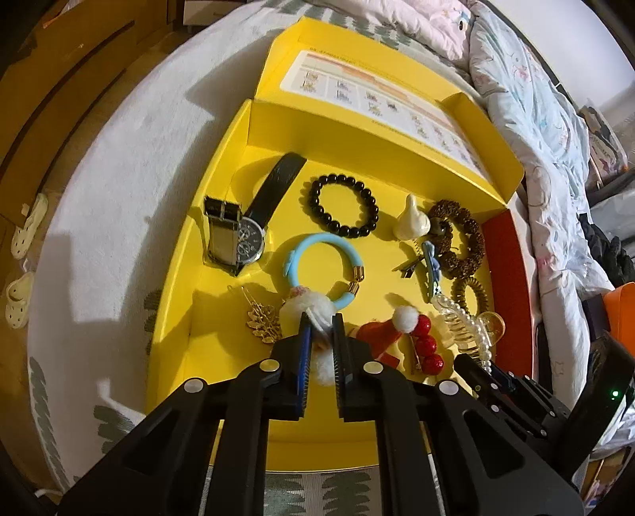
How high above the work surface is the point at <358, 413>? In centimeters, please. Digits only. 9.7
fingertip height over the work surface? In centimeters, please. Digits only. 3.6
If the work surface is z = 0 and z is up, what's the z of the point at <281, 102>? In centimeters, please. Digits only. 3.5
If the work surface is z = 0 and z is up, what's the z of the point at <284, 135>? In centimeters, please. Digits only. 0.0
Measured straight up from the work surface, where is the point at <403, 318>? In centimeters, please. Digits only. 5.7
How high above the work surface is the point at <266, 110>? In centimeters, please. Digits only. 2.7
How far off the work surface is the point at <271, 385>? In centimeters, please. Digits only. 8.3
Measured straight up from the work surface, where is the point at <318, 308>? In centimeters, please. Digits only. 4.7
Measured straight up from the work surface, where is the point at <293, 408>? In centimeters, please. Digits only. 9.2
